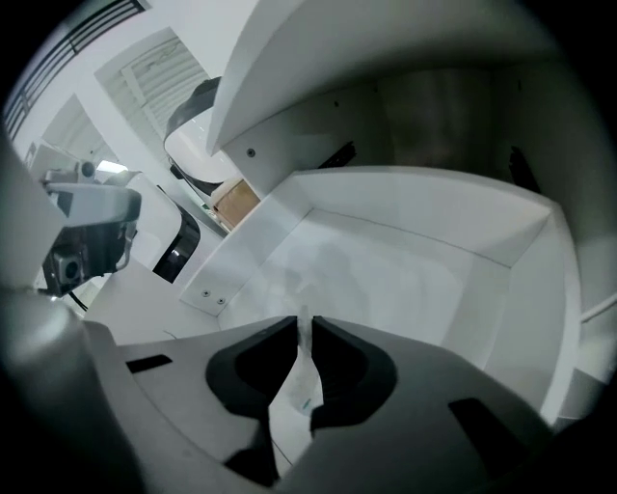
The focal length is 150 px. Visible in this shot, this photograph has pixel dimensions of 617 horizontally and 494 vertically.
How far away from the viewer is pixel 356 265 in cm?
16.8

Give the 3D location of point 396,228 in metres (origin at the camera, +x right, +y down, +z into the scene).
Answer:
(0.113, -0.021, 0.168)

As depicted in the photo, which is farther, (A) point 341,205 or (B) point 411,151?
(B) point 411,151

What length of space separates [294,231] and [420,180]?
0.21 metres

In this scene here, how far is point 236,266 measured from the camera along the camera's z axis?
0.23 metres

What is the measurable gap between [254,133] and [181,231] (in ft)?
1.82

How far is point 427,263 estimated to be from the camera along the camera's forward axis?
4.96 inches

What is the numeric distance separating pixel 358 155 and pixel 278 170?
270 mm

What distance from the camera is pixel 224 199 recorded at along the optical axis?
11.90 inches

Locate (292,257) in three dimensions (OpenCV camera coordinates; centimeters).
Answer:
(-2.4, 2.0, 23.2)

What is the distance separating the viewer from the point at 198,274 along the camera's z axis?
0.671 feet

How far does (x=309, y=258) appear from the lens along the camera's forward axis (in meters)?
0.21

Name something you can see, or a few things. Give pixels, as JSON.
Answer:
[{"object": "drawer", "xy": [501, 288]}]

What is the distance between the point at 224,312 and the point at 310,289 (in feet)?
0.63

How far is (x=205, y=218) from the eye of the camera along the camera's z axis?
1.00 meters

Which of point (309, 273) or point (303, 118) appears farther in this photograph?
point (303, 118)

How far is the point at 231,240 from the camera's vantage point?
214 millimetres

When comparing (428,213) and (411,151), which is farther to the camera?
(411,151)
